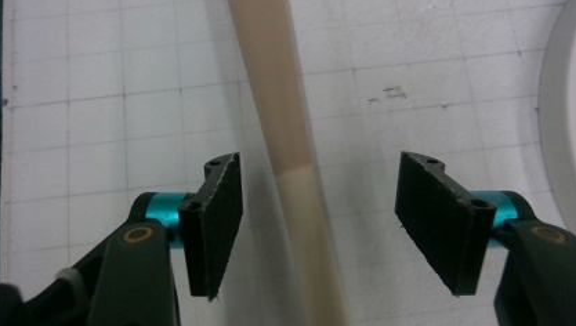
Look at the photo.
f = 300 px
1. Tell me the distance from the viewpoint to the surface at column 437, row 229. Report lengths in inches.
3.0
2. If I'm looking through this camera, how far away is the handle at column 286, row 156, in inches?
4.4
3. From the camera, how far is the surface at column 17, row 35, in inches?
5.1
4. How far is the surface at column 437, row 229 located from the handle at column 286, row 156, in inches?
2.2
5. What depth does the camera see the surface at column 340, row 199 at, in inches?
4.6
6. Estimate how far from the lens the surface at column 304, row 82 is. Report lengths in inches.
4.9
